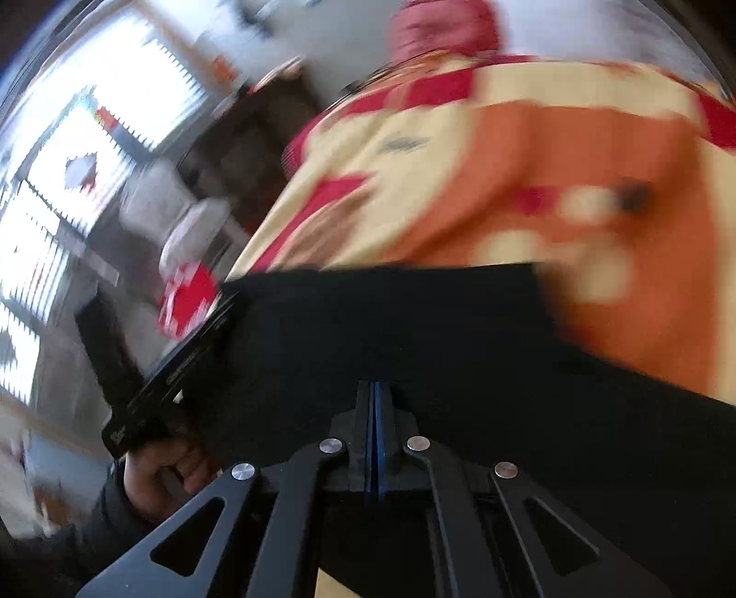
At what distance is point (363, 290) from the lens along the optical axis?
162 millimetres

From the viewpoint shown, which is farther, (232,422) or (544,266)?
(232,422)

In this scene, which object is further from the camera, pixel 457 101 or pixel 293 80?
pixel 293 80

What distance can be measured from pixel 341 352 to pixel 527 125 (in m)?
0.225

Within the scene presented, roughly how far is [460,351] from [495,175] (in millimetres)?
132

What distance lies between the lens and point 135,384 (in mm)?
145

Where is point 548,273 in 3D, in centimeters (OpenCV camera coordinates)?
(8.7, -2.2, 12.1)

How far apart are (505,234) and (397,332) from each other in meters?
0.088

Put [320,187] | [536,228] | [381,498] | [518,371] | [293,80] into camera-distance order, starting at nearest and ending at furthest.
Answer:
[381,498] → [518,371] → [536,228] → [320,187] → [293,80]

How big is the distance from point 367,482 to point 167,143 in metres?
2.482

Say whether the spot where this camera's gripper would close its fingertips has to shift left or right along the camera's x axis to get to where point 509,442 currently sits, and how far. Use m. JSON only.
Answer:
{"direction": "right", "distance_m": 0.052}

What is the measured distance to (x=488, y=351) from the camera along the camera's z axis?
0.116m

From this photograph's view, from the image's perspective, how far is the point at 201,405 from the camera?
0.597 feet

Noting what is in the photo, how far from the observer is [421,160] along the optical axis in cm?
23.0

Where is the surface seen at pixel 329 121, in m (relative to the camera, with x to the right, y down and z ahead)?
(-0.101, -0.446, 0.532)

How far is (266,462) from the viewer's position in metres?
0.137

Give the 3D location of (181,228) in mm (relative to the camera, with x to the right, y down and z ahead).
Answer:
(-1146, -526, 1357)

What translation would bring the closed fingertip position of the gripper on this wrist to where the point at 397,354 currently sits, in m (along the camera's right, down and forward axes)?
(0.011, -0.017, 0.009)

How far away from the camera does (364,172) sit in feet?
0.905

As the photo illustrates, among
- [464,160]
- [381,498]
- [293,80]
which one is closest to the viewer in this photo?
[381,498]

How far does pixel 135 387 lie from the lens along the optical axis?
143 millimetres

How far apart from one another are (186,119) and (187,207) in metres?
0.845

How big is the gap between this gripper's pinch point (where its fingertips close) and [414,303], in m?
0.049

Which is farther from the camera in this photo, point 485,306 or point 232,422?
point 232,422

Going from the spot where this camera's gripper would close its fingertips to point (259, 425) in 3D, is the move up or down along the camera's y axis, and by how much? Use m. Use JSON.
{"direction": "down", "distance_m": 0.030}

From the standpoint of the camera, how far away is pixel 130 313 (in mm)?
1722

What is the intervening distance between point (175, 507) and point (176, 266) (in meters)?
1.599
